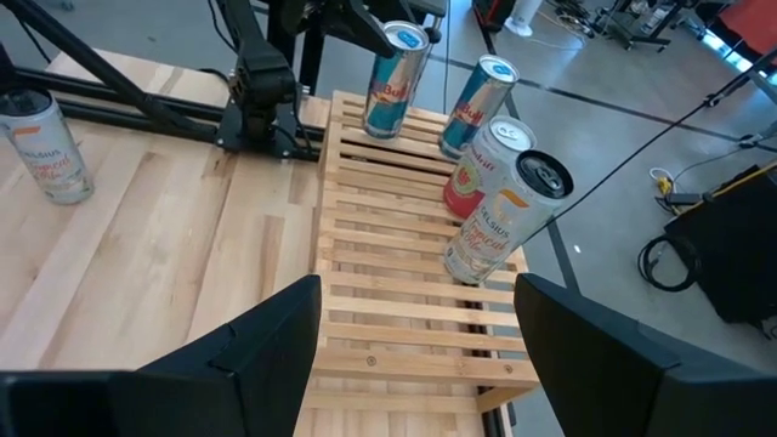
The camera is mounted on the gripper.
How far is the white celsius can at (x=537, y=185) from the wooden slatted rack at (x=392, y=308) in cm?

18.1 centimeters

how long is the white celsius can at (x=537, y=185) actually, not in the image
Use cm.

15.9 centimeters

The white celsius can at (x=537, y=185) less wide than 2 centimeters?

no

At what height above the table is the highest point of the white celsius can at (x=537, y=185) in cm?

32.1 centimeters

